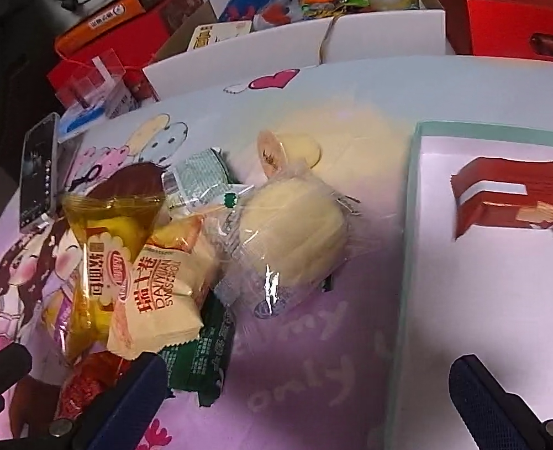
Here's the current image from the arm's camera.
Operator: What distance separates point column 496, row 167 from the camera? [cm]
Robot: 17.9
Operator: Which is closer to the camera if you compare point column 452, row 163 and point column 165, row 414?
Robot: point column 165, row 414
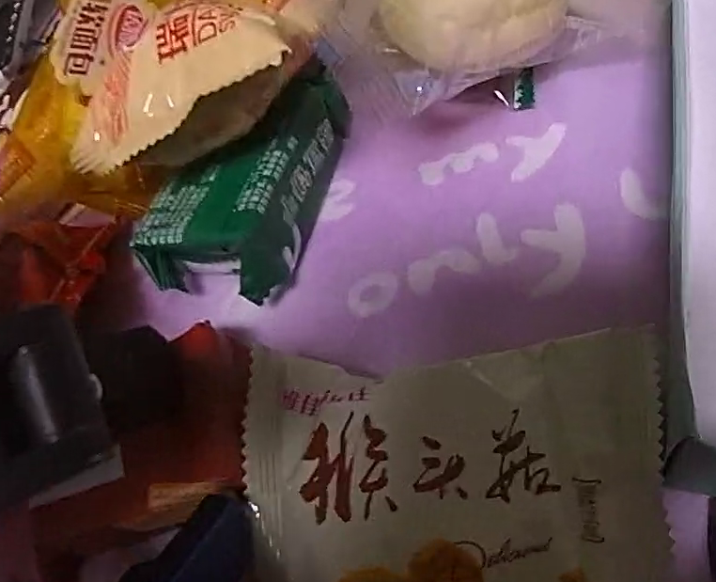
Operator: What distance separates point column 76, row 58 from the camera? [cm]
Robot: 15.1
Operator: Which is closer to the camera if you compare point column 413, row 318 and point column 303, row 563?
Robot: point column 303, row 563
